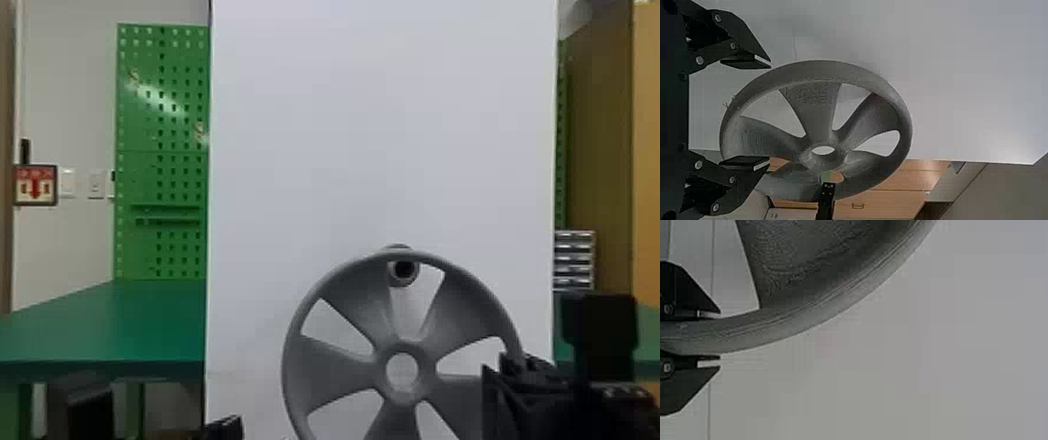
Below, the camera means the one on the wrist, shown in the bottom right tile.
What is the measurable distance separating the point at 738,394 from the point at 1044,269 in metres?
0.37

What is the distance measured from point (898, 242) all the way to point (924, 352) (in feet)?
0.78

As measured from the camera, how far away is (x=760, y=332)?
12.4 centimetres

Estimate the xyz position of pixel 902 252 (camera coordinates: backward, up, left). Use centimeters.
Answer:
(-13.3, 3.3, -2.0)

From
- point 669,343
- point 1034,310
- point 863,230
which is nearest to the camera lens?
point 669,343

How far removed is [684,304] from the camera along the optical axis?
12.4 centimetres

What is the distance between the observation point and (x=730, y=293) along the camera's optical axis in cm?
35.8

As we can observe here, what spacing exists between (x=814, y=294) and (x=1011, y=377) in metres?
0.30

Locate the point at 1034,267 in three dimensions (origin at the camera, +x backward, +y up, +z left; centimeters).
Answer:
(-35.0, 6.9, -19.8)

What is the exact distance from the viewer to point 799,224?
15.2cm

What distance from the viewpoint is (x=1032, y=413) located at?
35.0 centimetres

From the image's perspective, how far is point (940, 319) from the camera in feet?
1.16

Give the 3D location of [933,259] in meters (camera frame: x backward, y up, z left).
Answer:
(-0.352, 0.078, -0.087)

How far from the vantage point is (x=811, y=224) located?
153mm

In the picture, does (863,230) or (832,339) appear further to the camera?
(832,339)

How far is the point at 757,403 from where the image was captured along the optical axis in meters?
0.36

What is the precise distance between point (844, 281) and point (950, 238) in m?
0.26

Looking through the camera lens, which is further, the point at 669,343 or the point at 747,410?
the point at 747,410

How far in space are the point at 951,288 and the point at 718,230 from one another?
0.898 ft

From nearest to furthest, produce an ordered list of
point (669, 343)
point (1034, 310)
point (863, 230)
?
point (669, 343)
point (863, 230)
point (1034, 310)

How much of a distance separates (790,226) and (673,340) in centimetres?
7.5

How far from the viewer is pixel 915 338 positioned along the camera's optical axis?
35.3 centimetres
